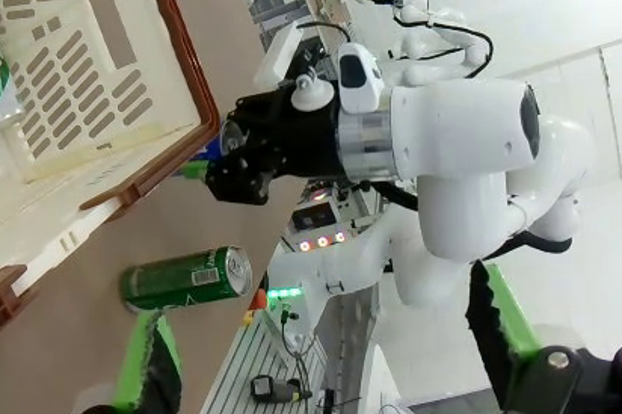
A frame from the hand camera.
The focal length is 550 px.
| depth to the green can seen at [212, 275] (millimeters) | 506 |
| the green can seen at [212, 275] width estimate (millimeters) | 47 |
